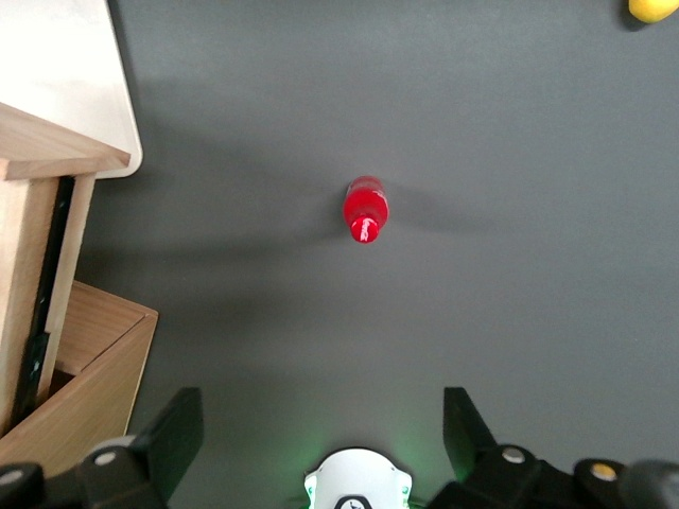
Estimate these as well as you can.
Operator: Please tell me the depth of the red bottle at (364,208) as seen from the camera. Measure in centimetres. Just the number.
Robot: 41.9
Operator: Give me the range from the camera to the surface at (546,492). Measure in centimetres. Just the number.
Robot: 9.0
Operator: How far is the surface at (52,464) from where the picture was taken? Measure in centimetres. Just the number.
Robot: 47.0
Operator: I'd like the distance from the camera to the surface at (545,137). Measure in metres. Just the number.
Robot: 0.538
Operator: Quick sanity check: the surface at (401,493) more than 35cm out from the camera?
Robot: yes
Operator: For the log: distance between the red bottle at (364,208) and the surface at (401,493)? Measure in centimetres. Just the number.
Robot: 51.9
